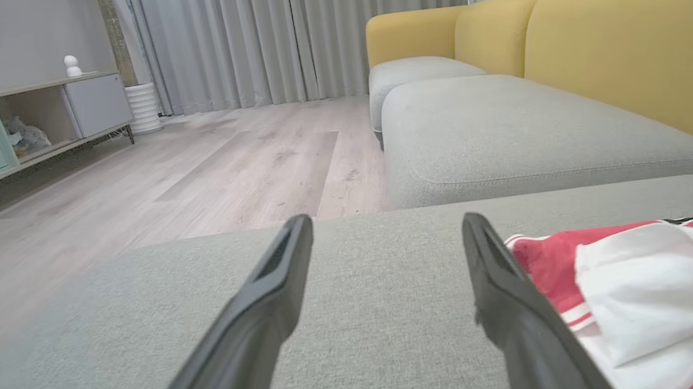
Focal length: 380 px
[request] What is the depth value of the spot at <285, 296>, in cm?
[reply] 7.9
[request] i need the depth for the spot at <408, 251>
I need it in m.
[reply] 0.341
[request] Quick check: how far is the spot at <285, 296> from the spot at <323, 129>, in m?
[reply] 2.441
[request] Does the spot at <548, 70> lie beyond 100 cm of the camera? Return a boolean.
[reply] True
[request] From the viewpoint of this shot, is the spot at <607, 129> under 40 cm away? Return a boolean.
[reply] False
